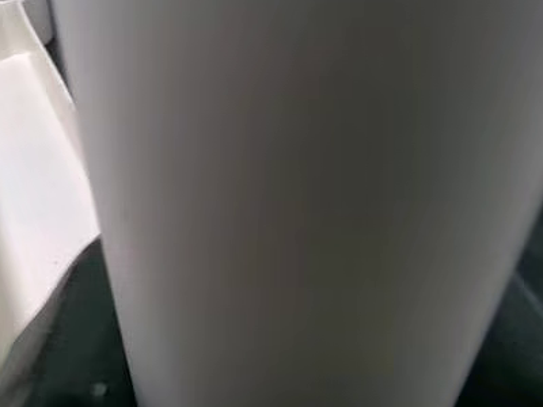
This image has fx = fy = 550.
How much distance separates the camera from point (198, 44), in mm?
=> 44 millimetres.
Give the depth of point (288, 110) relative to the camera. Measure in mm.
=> 46 millimetres.
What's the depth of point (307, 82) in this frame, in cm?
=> 4.5 centimetres.
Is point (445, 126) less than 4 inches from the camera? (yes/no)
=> Yes.
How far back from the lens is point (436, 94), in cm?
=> 4.7 centimetres.
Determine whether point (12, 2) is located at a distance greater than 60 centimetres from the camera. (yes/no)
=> No.
